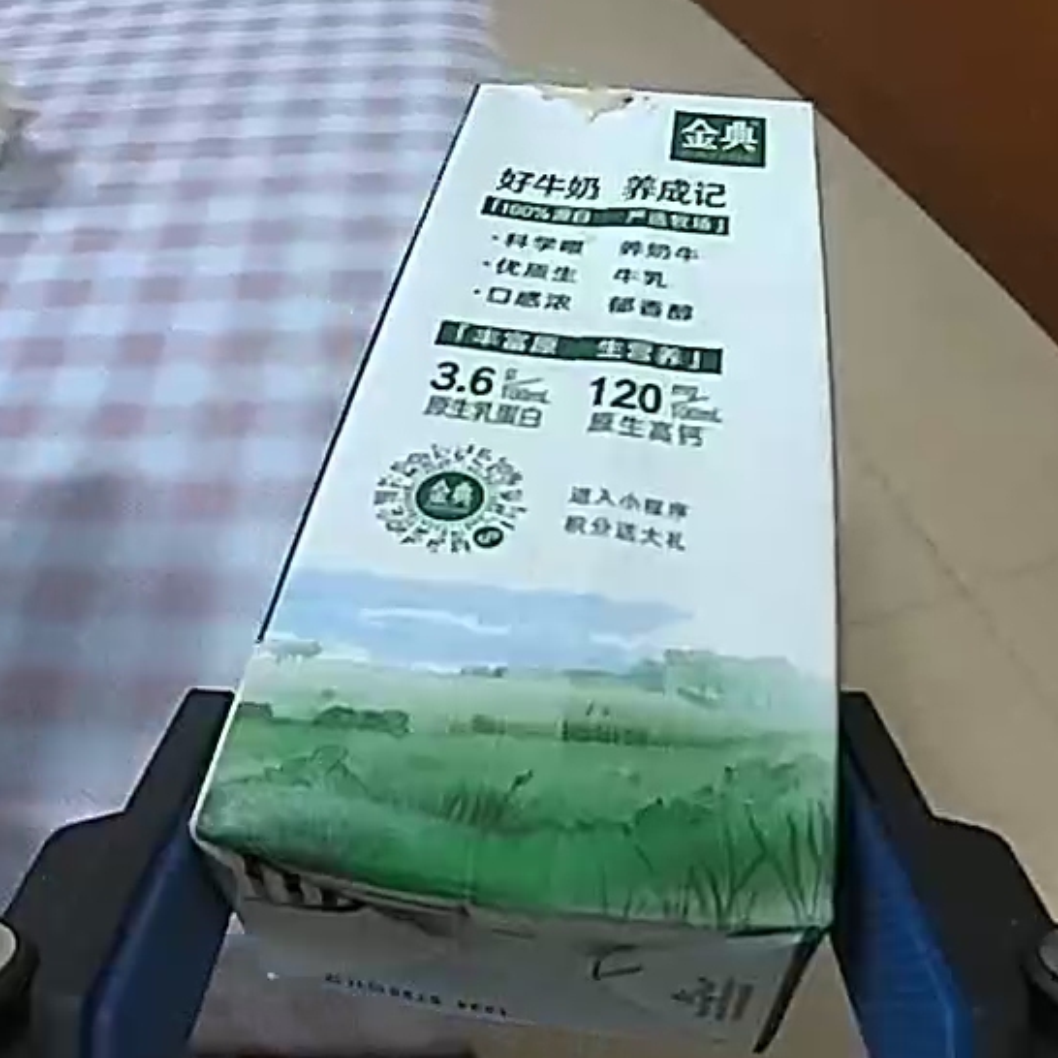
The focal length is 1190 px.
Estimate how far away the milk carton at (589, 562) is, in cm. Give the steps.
Actual size ≈ 5.4 cm
Endpoints: (290, 545), (835, 577)
Apparent size = sqrt((835 - 290)^2 + (577 - 545)^2) = 546 px
Distance = focal length * actual size / apparent size = 1190 * 5.4 / 546 = 11.8 cm
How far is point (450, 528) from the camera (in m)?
0.118
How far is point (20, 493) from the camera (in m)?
0.264
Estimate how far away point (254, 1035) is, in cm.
23.5
